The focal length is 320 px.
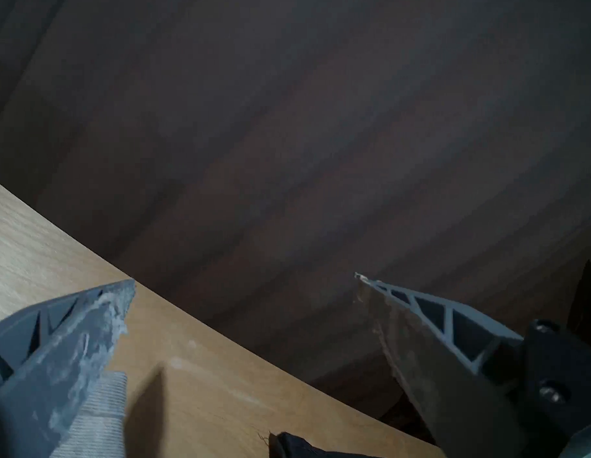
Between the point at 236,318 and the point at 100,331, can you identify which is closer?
the point at 100,331

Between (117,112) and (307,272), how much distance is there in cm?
67.3

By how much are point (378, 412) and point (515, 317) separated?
771mm

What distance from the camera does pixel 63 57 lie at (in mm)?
523

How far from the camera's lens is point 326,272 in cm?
97.4

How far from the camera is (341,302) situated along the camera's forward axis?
1.06 m

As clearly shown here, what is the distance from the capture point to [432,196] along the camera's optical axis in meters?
0.84

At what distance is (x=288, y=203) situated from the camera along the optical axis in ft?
2.66

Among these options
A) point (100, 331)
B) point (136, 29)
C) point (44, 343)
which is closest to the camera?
point (44, 343)

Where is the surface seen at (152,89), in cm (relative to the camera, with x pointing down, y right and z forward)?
(-29.0, -29.4, 59.5)

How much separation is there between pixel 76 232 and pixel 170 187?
0.34 metres

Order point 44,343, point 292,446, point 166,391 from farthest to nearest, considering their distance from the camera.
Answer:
point 292,446, point 166,391, point 44,343

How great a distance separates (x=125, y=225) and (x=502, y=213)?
3.483 ft

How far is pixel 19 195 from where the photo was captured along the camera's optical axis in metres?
0.71

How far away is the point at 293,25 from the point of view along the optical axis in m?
0.56

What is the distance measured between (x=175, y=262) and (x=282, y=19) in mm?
702

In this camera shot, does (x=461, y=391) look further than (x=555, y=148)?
No

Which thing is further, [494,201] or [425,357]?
[494,201]

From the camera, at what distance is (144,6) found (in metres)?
0.49

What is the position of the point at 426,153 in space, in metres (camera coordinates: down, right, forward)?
(-0.176, 0.317, 0.760)

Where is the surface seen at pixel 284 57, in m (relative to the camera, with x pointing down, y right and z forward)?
(-0.340, -0.015, 0.594)

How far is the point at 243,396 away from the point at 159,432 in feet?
0.29

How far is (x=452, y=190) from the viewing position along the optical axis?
0.83m
